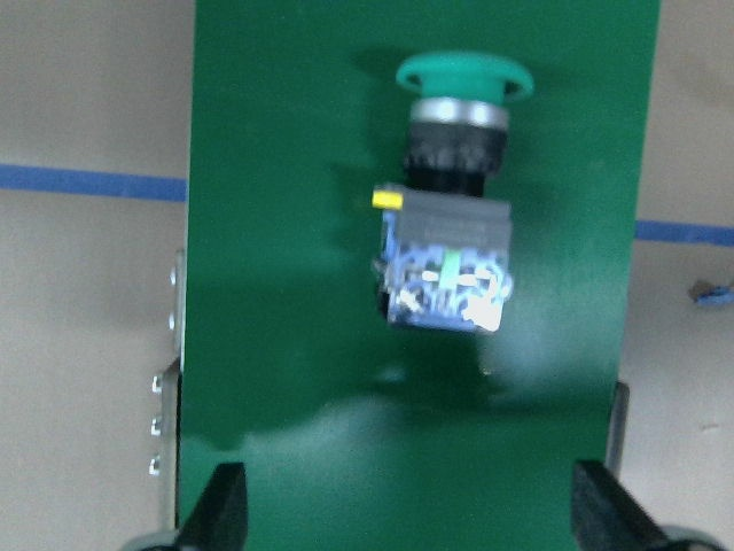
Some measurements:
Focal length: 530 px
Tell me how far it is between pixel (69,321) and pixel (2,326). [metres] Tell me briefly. Pixel (2,326) lies at a distance from pixel (69,321) of about 0.027 metres.
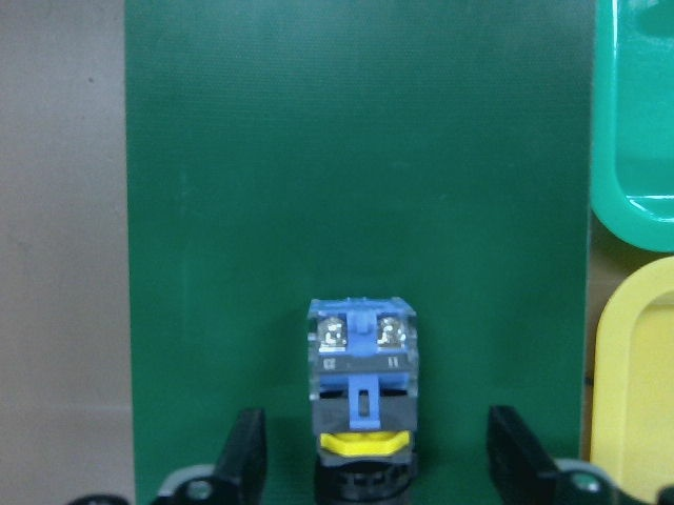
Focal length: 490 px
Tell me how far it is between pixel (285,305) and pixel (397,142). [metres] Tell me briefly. Pixel (397,142) lies at a distance from pixel (285,305) of about 0.063 metres.
